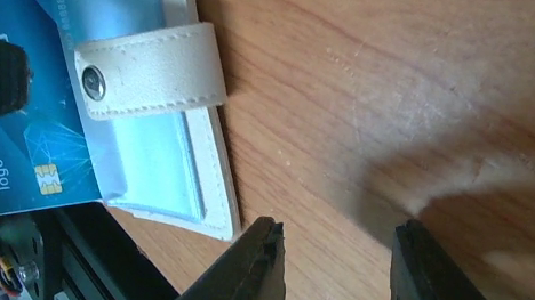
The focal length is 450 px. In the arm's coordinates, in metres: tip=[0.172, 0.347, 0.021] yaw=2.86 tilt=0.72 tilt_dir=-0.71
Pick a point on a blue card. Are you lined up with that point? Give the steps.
Blue card: at (17, 143)
Spot straight below the gripper: (368, 219)
Error right in the picture: about -0.127 m
Error up in the picture: about 0.001 m
Picture right, in the arm's axes = (cos(yaw), sin(yaw)) = (cos(2.86), sin(2.86)) = (-0.961, 0.278)
Picture up, in the arm's axes = (-sin(yaw), cos(yaw)) = (-0.278, -0.961)
Move = error right * picture right + error up * picture up = -0.127 * (-0.961, 0.278) + 0.001 * (-0.278, -0.961) = (0.122, -0.036) m
New position = tip + move = (0.172, 0.347) + (0.122, -0.036) = (0.294, 0.311) m
Distance to move = sqrt(0.122^2 + (-0.036)^2) = 0.127 m
Lined up (within 0.02 m)? 0.127 >= 0.02, so no
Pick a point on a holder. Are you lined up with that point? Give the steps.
Holder: at (206, 155)
Spot straight below the gripper: (368, 219)
Error right in the picture: about -0.052 m
Error up in the picture: about 0.006 m
Picture right, in the arm's axes = (cos(yaw), sin(yaw)) = (cos(2.86), sin(2.86)) = (-0.961, 0.278)
Picture up, in the arm's axes = (-sin(yaw), cos(yaw)) = (-0.278, -0.961)
Move = error right * picture right + error up * picture up = -0.052 * (-0.961, 0.278) + 0.006 * (-0.278, -0.961) = (0.048, -0.020) m
New position = tip + move = (0.172, 0.347) + (0.048, -0.020) = (0.220, 0.327) m
Distance to move = sqrt(0.048^2 + (-0.020)^2) = 0.052 m
Lined up (within 0.02 m)? 0.052 >= 0.02, so no
